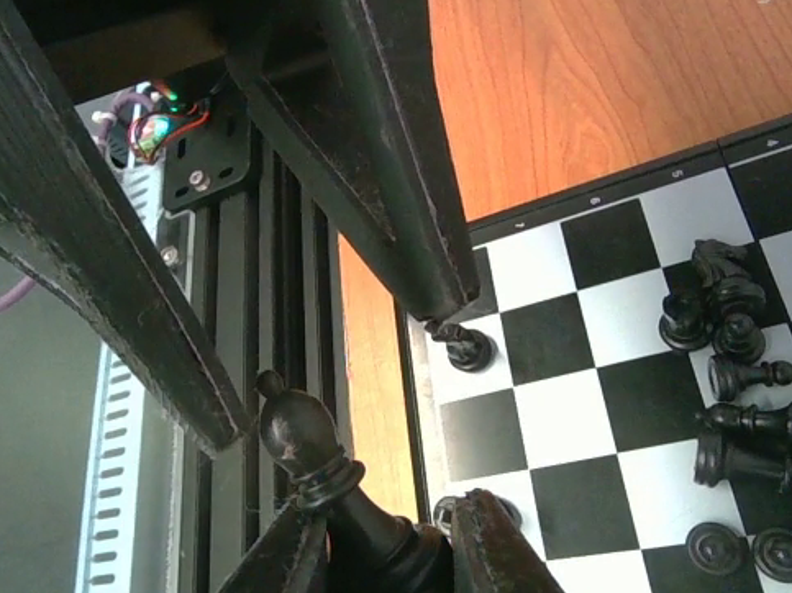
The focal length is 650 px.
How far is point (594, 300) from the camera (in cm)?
24.3
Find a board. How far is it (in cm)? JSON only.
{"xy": [579, 425], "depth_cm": 23.0}
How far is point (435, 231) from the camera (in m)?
0.09
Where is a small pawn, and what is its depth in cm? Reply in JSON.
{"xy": [684, 330], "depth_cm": 21.2}
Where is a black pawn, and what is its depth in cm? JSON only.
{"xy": [728, 375], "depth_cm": 20.2}
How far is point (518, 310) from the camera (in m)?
0.26
